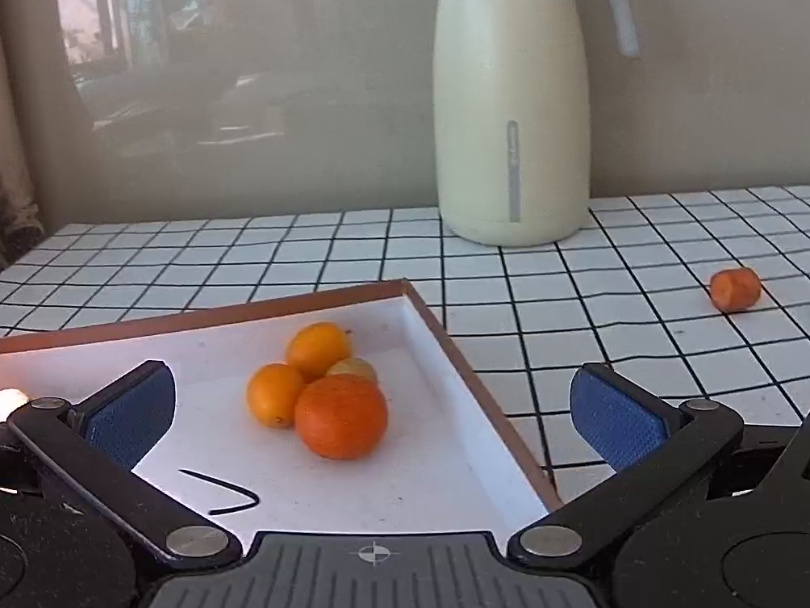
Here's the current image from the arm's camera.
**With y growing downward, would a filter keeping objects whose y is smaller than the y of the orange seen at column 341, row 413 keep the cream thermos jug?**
yes

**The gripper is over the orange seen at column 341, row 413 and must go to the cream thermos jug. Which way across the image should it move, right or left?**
right

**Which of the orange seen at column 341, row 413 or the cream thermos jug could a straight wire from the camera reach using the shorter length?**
the orange

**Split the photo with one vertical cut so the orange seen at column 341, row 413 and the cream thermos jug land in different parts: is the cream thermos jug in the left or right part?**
right

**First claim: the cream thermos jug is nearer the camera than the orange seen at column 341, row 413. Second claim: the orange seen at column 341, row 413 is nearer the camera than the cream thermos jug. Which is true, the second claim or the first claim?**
the second claim

